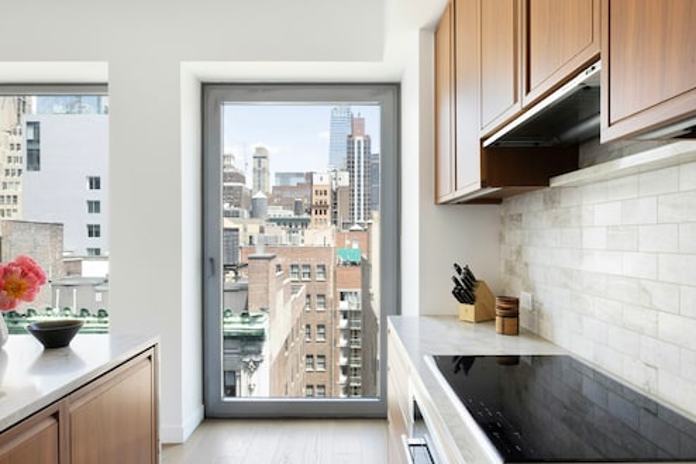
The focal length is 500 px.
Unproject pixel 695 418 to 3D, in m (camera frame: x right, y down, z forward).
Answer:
(0.82, 0.44, 1.21)

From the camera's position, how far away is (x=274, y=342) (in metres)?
3.67

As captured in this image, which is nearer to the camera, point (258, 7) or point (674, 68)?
point (674, 68)

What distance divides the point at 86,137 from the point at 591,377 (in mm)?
3496

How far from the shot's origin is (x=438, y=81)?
2553 millimetres

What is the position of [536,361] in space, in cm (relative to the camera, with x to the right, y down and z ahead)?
(65, 45, 175)

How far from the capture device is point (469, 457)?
97cm

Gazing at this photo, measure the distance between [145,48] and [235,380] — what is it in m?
2.31

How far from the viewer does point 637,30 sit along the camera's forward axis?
2.89ft

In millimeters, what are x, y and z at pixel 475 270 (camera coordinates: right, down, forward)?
(668, 200, 2660)

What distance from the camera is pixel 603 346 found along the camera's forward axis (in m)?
1.66

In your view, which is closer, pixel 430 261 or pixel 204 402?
pixel 430 261

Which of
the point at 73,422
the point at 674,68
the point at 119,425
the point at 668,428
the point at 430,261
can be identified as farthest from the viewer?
the point at 430,261

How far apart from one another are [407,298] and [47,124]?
2.85 m

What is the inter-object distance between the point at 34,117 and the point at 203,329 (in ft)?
6.45

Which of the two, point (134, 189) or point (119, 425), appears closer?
point (119, 425)

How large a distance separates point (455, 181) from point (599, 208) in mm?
641

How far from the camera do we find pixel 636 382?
1.47 m

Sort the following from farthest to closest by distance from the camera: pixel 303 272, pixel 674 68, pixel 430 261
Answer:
pixel 303 272
pixel 430 261
pixel 674 68

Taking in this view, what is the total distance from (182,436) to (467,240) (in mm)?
2122

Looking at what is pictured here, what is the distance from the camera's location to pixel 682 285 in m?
1.29

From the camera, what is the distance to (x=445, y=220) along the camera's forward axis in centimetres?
266

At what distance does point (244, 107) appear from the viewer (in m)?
3.63
